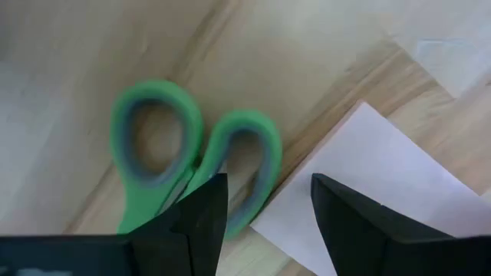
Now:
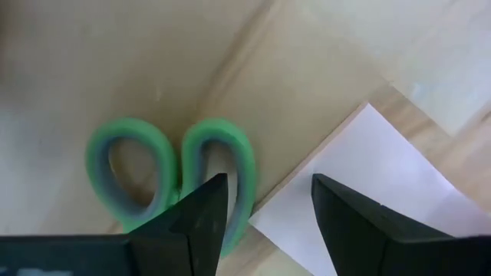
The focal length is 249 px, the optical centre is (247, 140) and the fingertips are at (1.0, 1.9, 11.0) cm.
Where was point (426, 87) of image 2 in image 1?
[431, 44]
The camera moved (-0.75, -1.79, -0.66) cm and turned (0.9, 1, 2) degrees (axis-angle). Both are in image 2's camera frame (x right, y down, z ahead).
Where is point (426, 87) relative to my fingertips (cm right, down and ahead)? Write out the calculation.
Match in image 1: (431, 44)
Lens distortion: small
With the camera's turn undone = (431, 44) rotated by (-0.9, -1, -2) degrees = (420, 43)
Disparity in y = 43 - 87 = -44 px
Pixels from centre = 43 - 140 = -97 px
Depth = (focal length * move down - pixels from centre * move ahead) / disparity = (249 * (-1.79) - (-97) * (-0.66)) / (-44) = (-445.71 - 64.02) / (-44) = -509.73 / (-44) = 11.6 cm
Right of the camera ≈ 8.5 cm
Down from the camera ≈ -2.5 cm
Offset = (right, down, depth) - fingertips = (8.5, -2.5, 11.6) - (1.0, 1.9, 11.0) = (7.5, -4.4, 0.6) cm
Between the fingers? no
